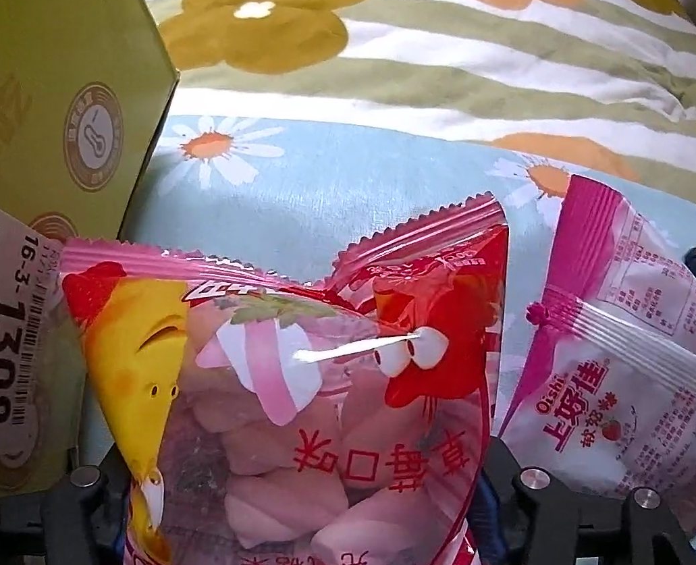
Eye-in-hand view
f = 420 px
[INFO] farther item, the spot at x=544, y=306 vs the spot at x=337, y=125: The spot at x=337, y=125
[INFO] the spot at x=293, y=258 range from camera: 12.4 centimeters
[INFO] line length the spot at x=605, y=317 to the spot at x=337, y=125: 11.7 centimeters
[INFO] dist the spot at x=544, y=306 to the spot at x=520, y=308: 1.2 centimeters
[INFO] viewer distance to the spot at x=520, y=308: 12.1 centimeters
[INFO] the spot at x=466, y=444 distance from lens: 7.2 centimeters
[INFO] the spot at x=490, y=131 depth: 33.9 centimeters
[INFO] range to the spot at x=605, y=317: 9.5 centimeters
